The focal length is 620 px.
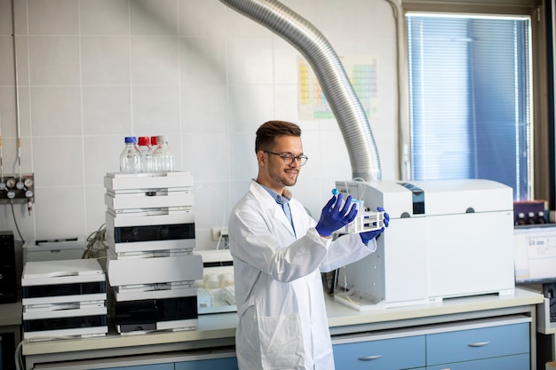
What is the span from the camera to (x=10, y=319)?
2.70 meters

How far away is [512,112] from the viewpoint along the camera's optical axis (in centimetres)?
416

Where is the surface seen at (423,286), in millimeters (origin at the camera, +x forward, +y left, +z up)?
(2752, -641, -447)

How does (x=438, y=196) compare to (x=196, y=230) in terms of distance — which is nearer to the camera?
(x=438, y=196)

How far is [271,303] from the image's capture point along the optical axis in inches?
86.7

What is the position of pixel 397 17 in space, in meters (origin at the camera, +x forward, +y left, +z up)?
(3.85, -0.74, 1.04)

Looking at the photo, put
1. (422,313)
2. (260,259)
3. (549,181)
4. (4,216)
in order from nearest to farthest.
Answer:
(260,259) < (422,313) < (4,216) < (549,181)

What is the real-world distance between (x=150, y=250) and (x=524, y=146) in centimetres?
283

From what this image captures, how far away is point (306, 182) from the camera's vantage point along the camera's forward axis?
3.76m

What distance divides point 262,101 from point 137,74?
2.40 feet

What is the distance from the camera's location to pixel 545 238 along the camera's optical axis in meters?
3.04

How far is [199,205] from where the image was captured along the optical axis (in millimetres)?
3609

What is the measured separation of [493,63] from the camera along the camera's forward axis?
4133 millimetres

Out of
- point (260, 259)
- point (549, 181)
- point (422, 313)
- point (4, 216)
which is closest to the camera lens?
point (260, 259)

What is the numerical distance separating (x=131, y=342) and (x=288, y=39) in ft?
5.75

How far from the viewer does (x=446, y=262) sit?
2.80m

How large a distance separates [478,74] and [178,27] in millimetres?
1972

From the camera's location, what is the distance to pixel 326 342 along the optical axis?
2.32 meters

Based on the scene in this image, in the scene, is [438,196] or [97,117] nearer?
[438,196]

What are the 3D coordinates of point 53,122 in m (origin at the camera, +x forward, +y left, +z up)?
(3.41, 1.23, 0.34)

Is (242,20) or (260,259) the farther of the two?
(242,20)

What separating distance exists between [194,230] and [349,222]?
0.70m

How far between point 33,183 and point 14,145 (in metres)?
0.22
